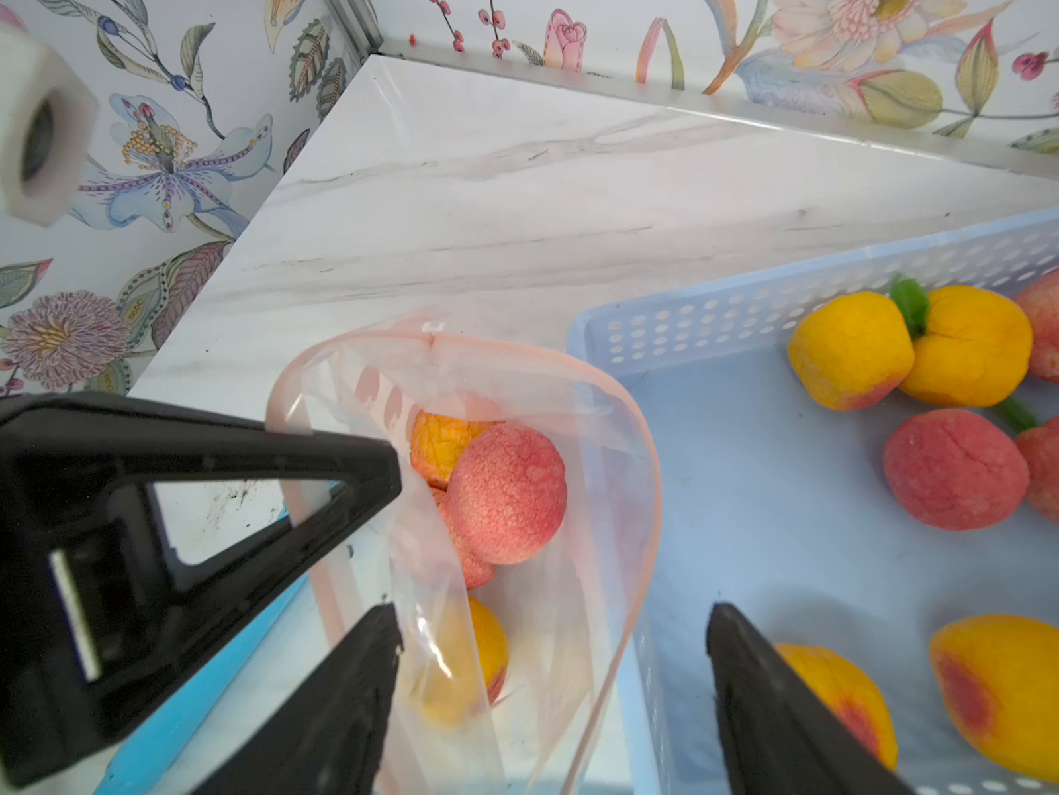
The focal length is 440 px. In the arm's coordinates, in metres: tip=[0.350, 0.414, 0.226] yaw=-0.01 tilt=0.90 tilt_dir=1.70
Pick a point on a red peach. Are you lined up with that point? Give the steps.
Red peach: pixel (954, 462)
Going straight down, the gripper lands at: (605, 609)
Error right in the image ≈ 0.182 m
Error up in the image ≈ 0.067 m
Image right, in the arm's axes = (cos(yaw), sin(yaw)) = (cos(-0.01), sin(-0.01)) = (1.000, -0.010)
Image up, in the arm's axes = (-sin(yaw), cos(yaw)) = (0.010, 1.000)
Move = error right · image right + error up · image up = 0.182 · (1.000, -0.010) + 0.067 · (0.010, 1.000) = (0.183, 0.065) m
Target = tip + move = (0.350, 0.414) + (0.183, 0.065) = (0.533, 0.479) m
Length of the move = √(0.183² + 0.065²) = 0.194 m
Lined up (within 0.02 m)? 0.194 ≥ 0.02, so no
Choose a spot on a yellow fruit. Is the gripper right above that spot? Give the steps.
Yellow fruit: pixel (852, 343)
Going straight down, the gripper lands at: (605, 609)
Error right in the image ≈ 0.146 m
Error up in the image ≈ 0.128 m
Image right, in the arm's axes = (cos(yaw), sin(yaw)) = (cos(-0.01), sin(-0.01)) = (1.000, -0.010)
Image up, in the arm's axes = (-sin(yaw), cos(yaw)) = (0.010, 1.000)
Move = error right · image right + error up · image up = 0.146 · (1.000, -0.010) + 0.128 · (0.010, 1.000) = (0.147, 0.127) m
Target = tip + move = (0.350, 0.414) + (0.147, 0.127) = (0.497, 0.541) m
Length of the move = √(0.147² + 0.127²) = 0.194 m
Lined up (within 0.02 m)? 0.194 ≥ 0.02, so no
